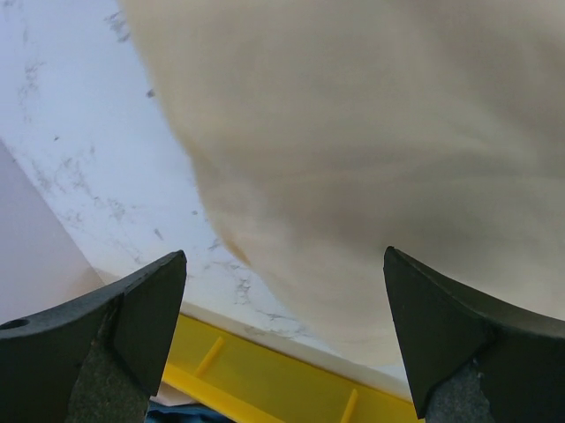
**Question:** How far off is the yellow crate at [250, 382] from the hand's fingertips? Use mm.
**Answer:** ~165 millimetres

**Question:** How far off is the cloth at [350, 128] from the hand's fingertips? Use mm.
**Answer:** ~60 millimetres

